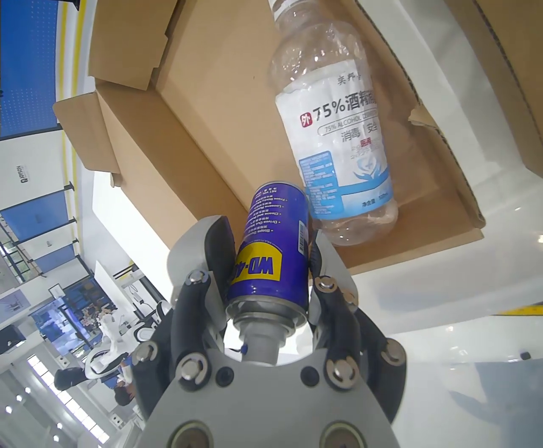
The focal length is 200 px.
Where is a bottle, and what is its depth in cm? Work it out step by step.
Pixel: (319, 70)
Opposite edges: (284, 127), (377, 109)
Size in pixels = sqrt((377 - 284)^2 + (127 - 109)^2) = 95 px
True size ≈ 5.7 cm
Depth = focal length * true size / size in pixels = 200 * 5.7 / 95 = 12.0 cm
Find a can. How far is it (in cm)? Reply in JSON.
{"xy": [272, 265], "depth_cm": 10.6}
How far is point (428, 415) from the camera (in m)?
0.292
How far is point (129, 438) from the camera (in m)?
3.706
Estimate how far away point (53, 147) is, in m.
2.556
